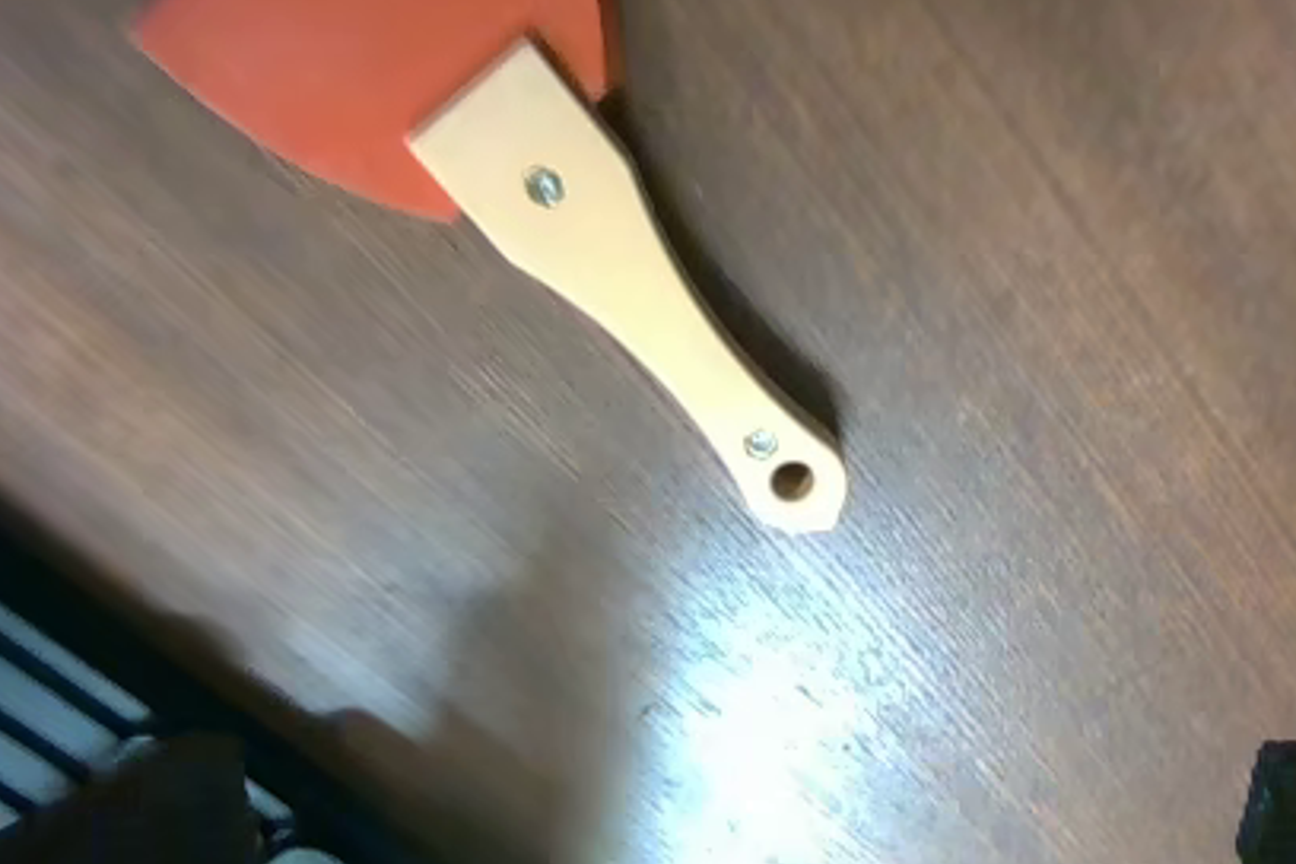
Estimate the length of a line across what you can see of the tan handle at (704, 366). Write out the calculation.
True span ≈ 12.6 cm
Endpoints: (468, 93), (836, 518)
Span in pixels = √((836 - 468)² + (518 - 93)²) = 562 px
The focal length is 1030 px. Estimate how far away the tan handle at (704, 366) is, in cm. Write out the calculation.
Depth = focal length × true span / span in pixels = 1030 × 12.6 / 562 = 23.1 cm
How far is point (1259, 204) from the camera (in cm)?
24.2
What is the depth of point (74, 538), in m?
0.261
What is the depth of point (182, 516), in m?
0.260
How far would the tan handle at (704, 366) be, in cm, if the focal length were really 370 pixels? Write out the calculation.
Depth = focal length × true span / span in pixels = 370 × 12.6 / 562 = 8.3 cm
